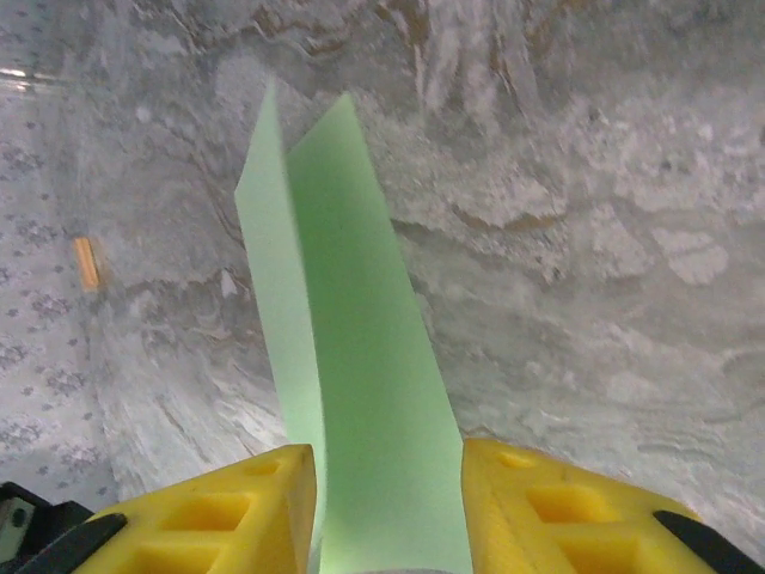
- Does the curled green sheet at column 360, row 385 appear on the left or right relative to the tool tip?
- left
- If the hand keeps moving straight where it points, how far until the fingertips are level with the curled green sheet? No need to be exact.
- 10 centimeters
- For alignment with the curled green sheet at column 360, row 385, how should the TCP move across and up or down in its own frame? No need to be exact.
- left by 1 centimeter, down by 6 centimeters
